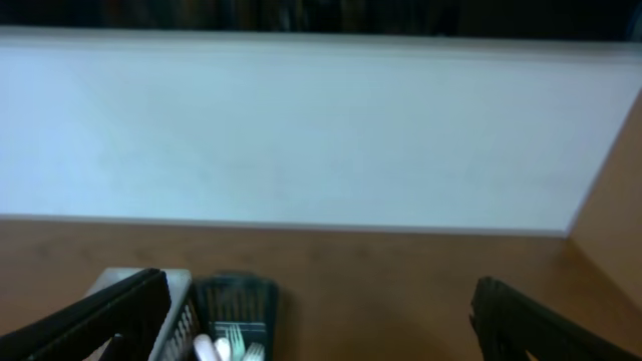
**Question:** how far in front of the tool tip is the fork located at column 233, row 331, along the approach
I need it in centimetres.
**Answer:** Approx. 27.0 cm.

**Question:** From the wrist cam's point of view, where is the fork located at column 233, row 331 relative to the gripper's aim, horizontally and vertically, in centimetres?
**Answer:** Adjust 12.8 cm to the left and 33.3 cm down.

